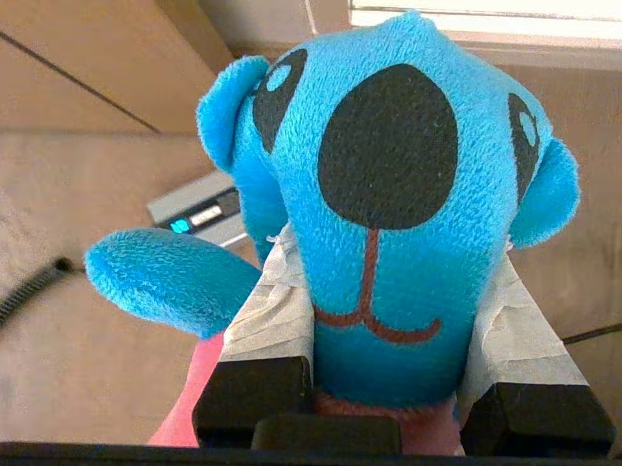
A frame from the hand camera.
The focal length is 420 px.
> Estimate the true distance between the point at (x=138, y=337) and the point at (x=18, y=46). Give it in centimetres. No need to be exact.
40 cm
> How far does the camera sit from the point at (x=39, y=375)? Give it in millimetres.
649 mm
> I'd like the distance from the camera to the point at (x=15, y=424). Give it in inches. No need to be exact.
26 in
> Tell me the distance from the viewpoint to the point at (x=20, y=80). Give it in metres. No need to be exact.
0.47 m
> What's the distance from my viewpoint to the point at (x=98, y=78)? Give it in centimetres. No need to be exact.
45 cm
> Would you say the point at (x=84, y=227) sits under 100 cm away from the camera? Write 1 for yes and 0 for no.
1
